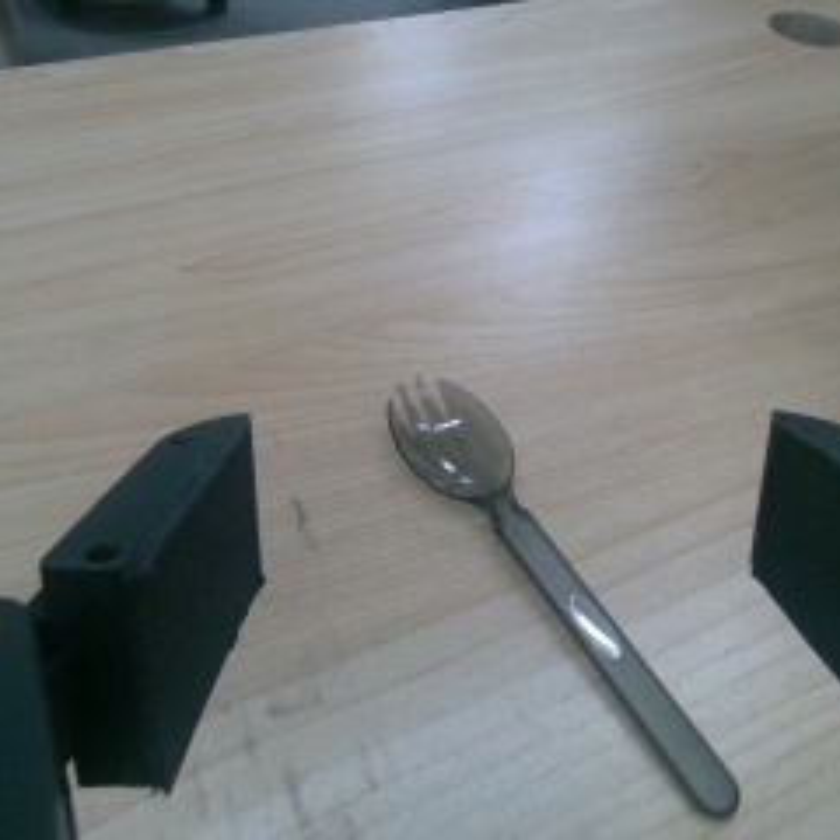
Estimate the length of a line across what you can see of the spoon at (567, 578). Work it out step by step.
True size ≈ 13.1 cm
Edges: (405, 386), (715, 752)
Apparent size = √((715 - 405)² + (752 - 386)²) = 480 px
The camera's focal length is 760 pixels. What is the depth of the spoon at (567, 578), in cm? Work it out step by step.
Depth = focal length × true size / apparent size = 760 × 13.1 / 480 = 20.7 cm
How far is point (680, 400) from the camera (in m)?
0.25
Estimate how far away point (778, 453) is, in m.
0.10
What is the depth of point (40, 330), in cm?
25.3
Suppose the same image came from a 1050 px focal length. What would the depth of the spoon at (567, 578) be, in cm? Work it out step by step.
Depth = focal length × true size / apparent size = 1050 × 13.1 / 480 = 28.7 cm
